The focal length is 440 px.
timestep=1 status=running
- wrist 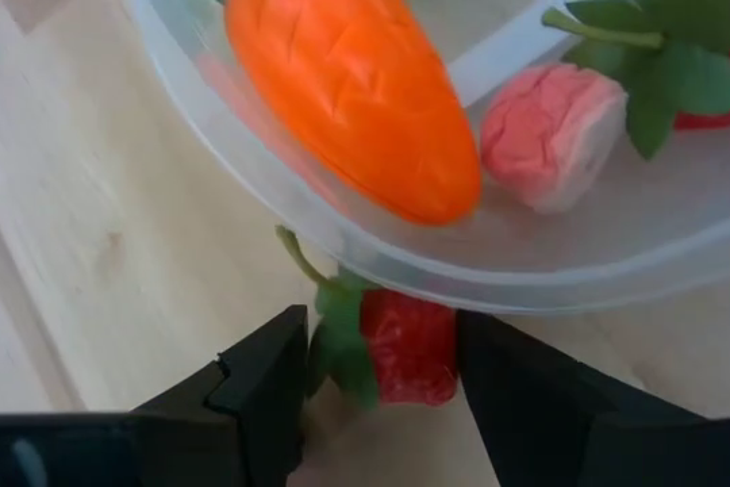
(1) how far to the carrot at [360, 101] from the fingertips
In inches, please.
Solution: 2.2 inches away.
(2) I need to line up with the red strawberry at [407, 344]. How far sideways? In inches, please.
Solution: Roughly 0.2 inches to the right for the red strawberry at [407, 344].
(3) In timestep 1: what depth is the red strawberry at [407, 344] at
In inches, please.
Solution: The camera is 3.9 inches from the red strawberry at [407, 344].
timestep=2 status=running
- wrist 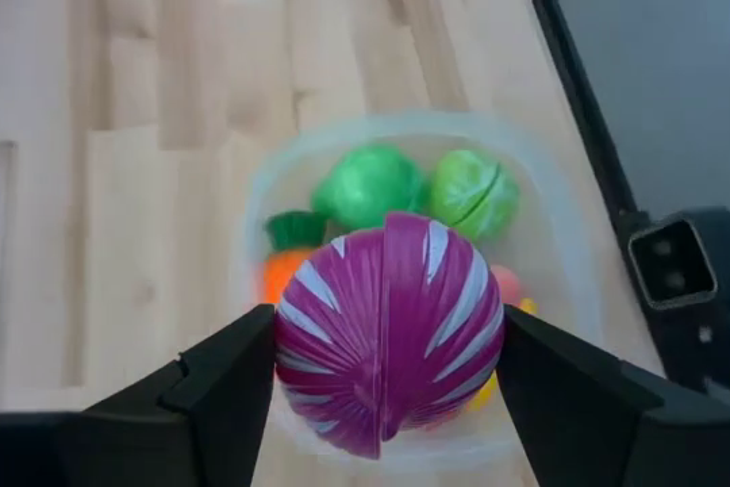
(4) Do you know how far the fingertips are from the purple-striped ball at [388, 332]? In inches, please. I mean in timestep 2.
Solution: Close to 0.8 inches.
